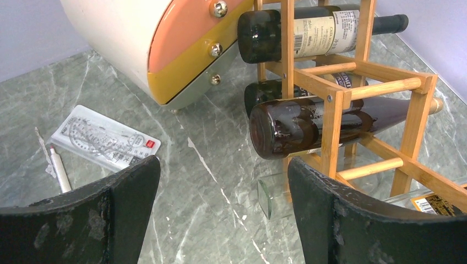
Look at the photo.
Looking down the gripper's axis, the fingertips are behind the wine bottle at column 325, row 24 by 0.259 meters.
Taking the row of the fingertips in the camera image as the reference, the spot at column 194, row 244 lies below it.
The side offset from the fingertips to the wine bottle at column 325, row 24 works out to 0.137 meters right.
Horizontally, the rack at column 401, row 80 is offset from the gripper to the right.
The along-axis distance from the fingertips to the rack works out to 0.147 meters.
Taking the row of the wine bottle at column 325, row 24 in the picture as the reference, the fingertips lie below it.
